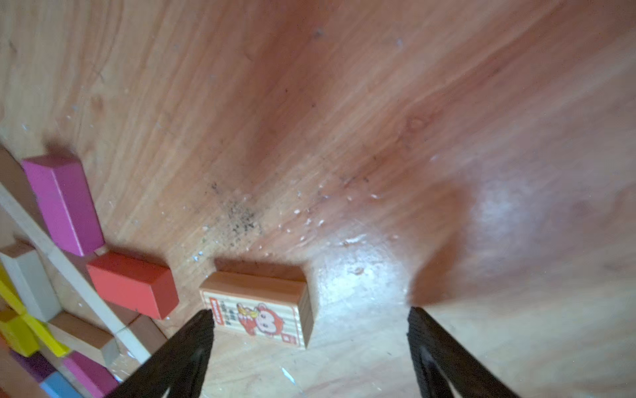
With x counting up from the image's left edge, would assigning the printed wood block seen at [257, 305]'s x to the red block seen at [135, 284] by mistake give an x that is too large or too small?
too large
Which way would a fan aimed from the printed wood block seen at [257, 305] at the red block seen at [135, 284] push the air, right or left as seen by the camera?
left
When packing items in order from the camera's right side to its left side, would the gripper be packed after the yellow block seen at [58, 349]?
no
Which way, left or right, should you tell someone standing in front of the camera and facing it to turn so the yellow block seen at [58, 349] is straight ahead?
right
